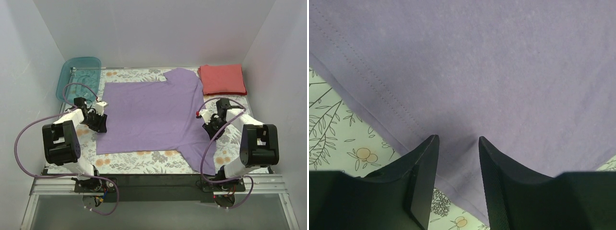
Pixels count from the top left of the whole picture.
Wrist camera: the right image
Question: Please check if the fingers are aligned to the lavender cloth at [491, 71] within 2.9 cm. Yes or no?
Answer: no

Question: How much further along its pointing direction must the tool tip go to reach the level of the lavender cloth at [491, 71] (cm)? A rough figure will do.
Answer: Around 4 cm forward.

